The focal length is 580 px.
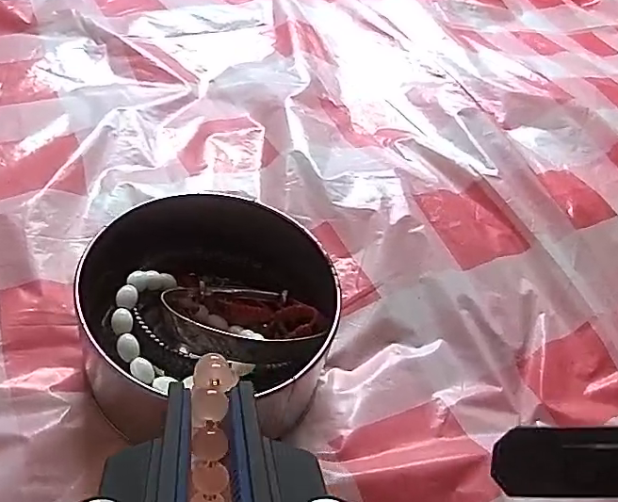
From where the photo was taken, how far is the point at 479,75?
1.549 ft

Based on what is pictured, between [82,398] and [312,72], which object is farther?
[312,72]

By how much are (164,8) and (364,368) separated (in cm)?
36.0

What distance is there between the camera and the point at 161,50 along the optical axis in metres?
0.407

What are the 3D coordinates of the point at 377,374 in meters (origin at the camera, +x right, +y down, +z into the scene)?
(0.030, 0.052, 0.246)

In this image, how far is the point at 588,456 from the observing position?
0.125 meters

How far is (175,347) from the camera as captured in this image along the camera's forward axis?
200 millimetres

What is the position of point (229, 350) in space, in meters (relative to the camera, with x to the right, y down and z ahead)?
(-0.027, 0.034, 0.194)

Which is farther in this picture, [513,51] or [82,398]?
[513,51]

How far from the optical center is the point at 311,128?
35.2 cm

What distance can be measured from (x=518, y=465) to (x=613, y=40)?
0.713 meters

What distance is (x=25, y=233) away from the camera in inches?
9.70

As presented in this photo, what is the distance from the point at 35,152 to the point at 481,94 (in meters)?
0.345

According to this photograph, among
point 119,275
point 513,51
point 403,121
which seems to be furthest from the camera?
point 513,51

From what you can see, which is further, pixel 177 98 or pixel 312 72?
pixel 312 72

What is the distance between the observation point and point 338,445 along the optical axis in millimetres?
216

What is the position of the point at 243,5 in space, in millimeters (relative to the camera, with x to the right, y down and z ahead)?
(-52, -219, 484)

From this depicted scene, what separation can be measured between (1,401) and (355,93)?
31.4 cm

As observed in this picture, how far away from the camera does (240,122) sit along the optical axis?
14.03 inches

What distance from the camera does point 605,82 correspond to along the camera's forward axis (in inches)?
21.27

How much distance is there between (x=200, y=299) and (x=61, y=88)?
0.207m

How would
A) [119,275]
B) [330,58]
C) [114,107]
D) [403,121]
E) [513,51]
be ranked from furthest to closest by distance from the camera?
[513,51]
[330,58]
[403,121]
[114,107]
[119,275]

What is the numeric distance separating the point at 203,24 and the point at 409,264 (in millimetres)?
284
